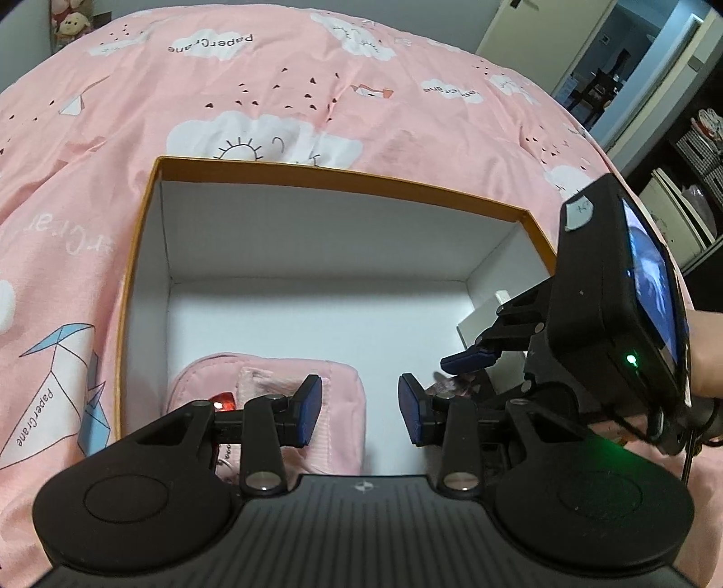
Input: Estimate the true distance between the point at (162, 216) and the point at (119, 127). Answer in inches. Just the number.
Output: 10.6
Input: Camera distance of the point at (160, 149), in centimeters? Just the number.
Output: 27.5
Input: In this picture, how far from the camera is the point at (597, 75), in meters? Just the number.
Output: 2.754
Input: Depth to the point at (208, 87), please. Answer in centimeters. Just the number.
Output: 39.5
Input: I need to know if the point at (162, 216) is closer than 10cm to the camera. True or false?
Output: false
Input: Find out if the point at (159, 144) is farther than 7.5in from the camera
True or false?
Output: true
